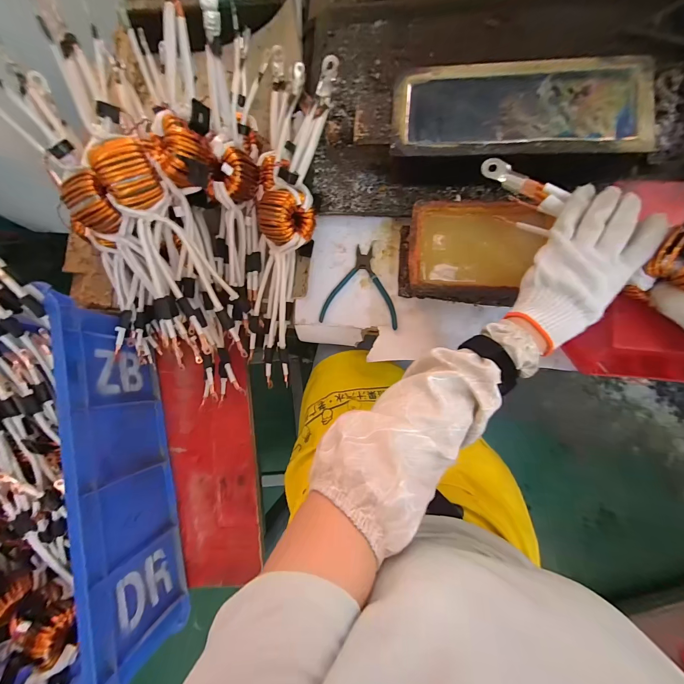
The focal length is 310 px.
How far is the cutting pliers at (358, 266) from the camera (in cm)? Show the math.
Edge pixels: (372, 244), (319, 322)
Actual size parallel to the image plane ≈ 15.5 cm
Apparent size = √((372 − 319)² + (322 − 244)²) = 94 px
Distance = focal length × actual size ÷ apparent size = 310 × 15.5 ÷ 94 = 51.1 cm
